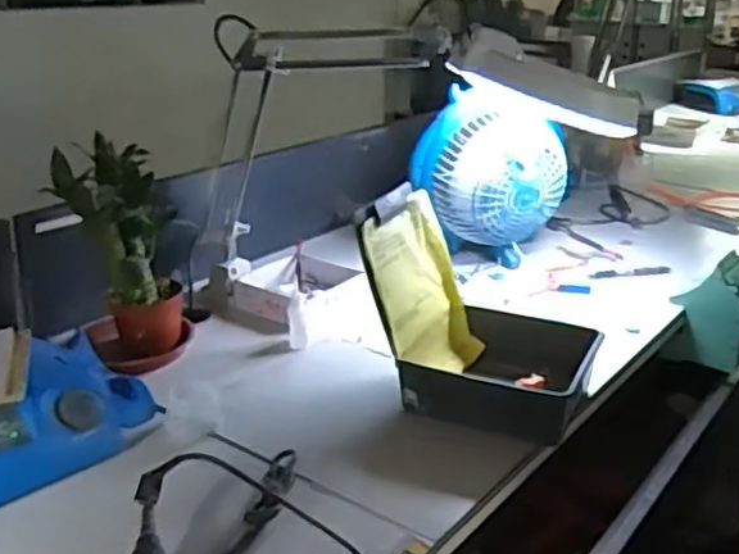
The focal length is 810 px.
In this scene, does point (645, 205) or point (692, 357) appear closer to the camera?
point (692, 357)

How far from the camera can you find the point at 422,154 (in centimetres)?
110.6

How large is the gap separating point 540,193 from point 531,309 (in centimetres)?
19.0

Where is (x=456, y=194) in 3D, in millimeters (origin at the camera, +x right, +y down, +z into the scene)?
(122, -116, 1121)

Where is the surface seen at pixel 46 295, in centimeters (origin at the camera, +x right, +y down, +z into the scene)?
(-35.1, 2.0, 91.8)

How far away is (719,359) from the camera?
3.321ft

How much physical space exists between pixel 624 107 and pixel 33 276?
704mm

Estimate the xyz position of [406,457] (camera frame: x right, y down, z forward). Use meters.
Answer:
(0.034, 0.163, 0.731)

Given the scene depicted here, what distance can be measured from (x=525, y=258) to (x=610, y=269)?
123 mm

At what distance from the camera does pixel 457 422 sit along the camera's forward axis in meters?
0.77

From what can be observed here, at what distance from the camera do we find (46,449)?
68.4cm

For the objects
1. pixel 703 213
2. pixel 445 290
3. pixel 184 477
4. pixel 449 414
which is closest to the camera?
pixel 184 477

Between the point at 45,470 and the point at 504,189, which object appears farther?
the point at 504,189

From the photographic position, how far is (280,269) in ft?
3.49

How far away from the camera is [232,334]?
950 mm

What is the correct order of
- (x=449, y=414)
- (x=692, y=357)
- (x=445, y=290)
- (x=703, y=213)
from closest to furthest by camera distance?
(x=449, y=414) → (x=445, y=290) → (x=692, y=357) → (x=703, y=213)

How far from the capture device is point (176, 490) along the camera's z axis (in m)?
0.65

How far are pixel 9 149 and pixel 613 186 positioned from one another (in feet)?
4.35

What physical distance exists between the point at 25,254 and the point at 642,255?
824 millimetres

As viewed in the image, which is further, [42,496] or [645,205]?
[645,205]

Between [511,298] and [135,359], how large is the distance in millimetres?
460

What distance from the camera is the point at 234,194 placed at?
102.5cm

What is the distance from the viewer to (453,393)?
77.2 cm
